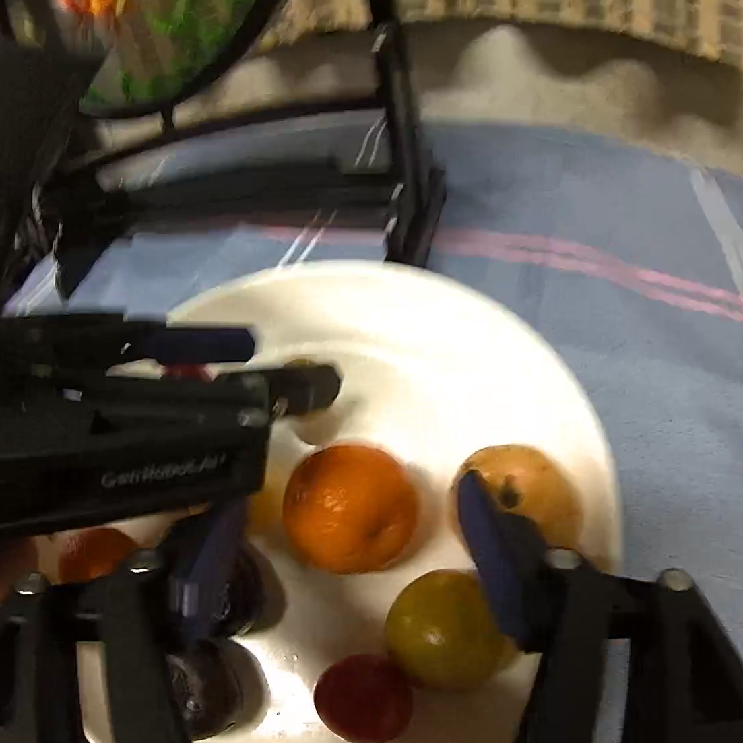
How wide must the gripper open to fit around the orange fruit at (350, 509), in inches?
approximately 1.8 inches

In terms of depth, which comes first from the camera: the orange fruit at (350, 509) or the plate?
the orange fruit

